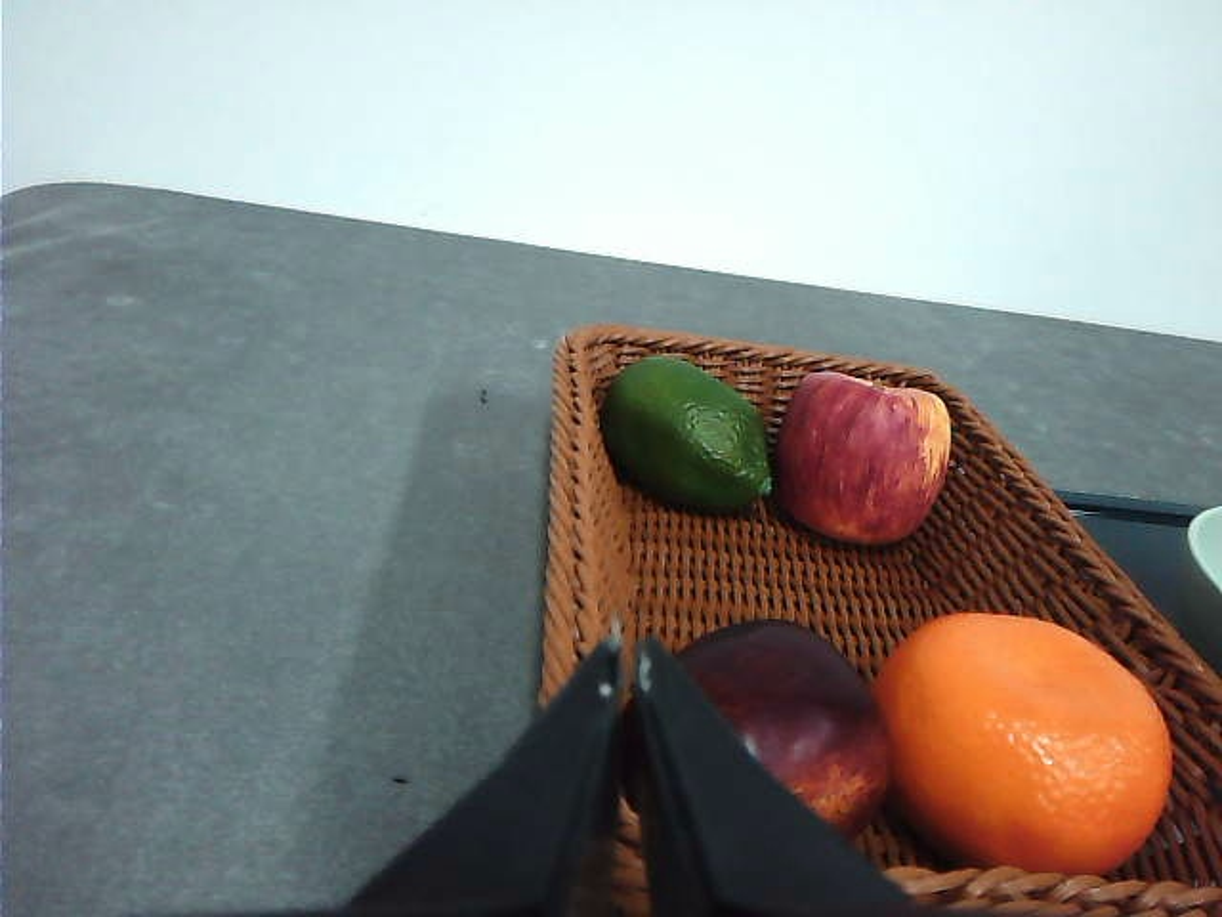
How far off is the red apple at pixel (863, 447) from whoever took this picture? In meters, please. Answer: 0.34
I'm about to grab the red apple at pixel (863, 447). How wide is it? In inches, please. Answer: 3
